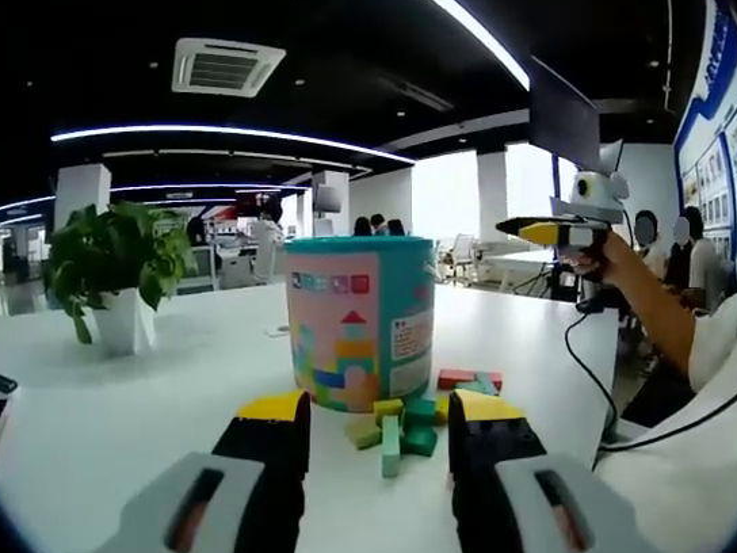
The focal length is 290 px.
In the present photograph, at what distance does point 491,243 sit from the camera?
4585mm

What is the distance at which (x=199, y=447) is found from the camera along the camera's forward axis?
8.69 inches

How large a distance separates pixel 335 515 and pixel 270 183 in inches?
282.40

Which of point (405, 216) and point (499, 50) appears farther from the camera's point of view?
point (405, 216)

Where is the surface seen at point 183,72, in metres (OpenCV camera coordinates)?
(-1.668, -1.809, 1.653)

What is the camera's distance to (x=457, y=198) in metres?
5.27

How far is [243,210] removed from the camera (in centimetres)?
343.0

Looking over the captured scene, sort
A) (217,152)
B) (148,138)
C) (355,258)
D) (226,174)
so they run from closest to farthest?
(355,258) → (148,138) → (217,152) → (226,174)

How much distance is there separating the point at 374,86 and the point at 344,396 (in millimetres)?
3795

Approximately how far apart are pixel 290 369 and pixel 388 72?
3481 mm

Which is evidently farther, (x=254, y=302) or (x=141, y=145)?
(x=141, y=145)

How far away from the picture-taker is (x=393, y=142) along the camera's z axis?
198.28 inches

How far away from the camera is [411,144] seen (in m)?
5.12

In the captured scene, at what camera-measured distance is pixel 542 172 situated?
13.163 feet

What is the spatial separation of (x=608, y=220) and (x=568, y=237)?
0.08 meters

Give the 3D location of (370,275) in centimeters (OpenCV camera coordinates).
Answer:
(0.2, -0.1, 29.0)

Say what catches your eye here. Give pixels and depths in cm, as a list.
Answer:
- tub [361, 320]: 29.8 cm

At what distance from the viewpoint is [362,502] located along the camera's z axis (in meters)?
0.18
